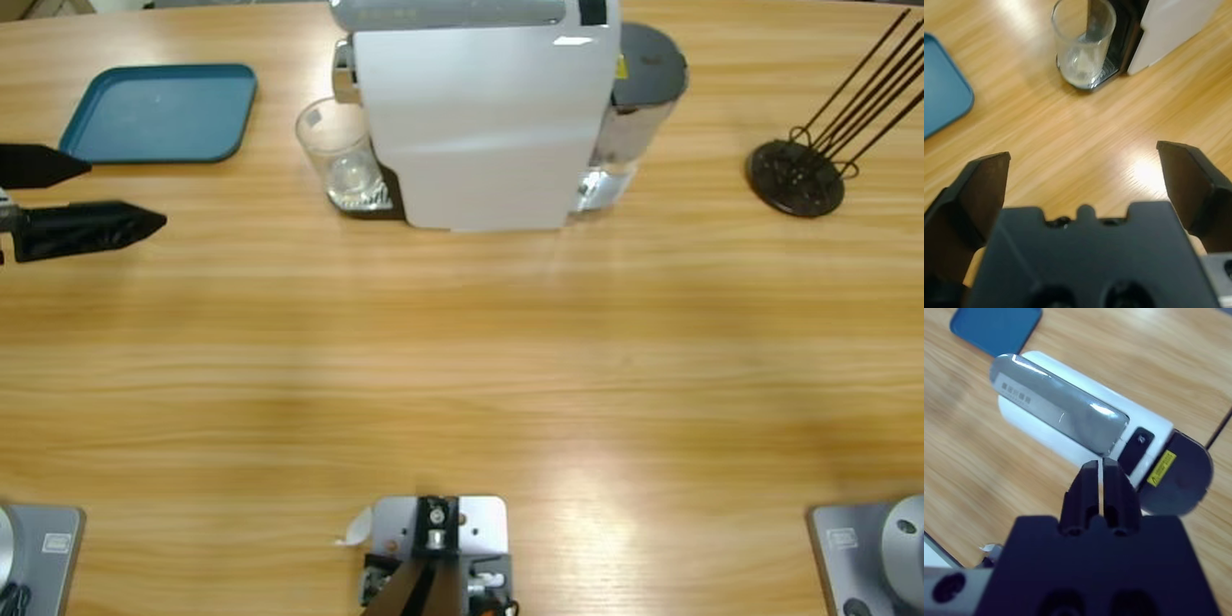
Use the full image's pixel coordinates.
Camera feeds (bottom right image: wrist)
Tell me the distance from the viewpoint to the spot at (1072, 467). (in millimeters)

about 433 mm

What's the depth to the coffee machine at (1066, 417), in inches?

about 8.1 in

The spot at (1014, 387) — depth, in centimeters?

about 22.2 cm

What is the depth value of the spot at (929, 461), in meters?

about 0.540 m

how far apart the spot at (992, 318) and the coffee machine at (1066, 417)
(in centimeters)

about 48.8 cm

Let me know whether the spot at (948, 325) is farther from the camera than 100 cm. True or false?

false

